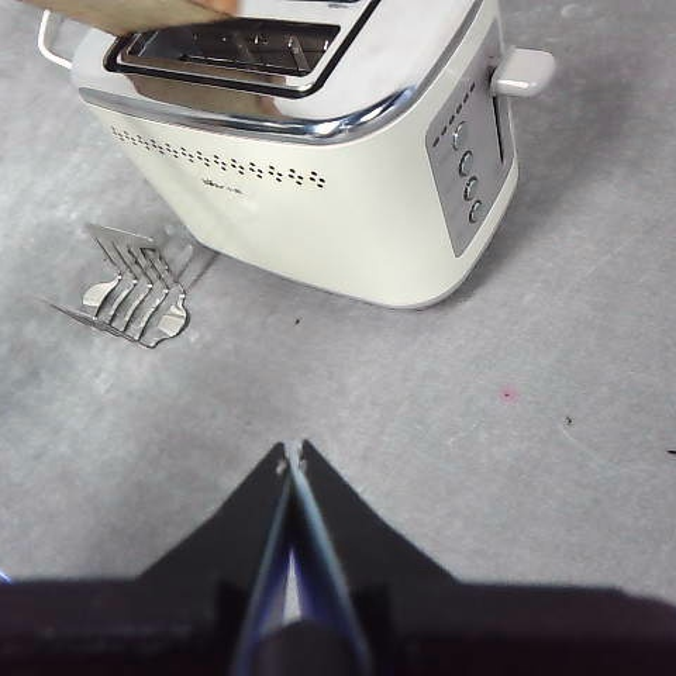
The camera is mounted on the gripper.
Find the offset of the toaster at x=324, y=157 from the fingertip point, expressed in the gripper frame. right 1.5 cm, up 4.2 cm, forward 21.4 cm
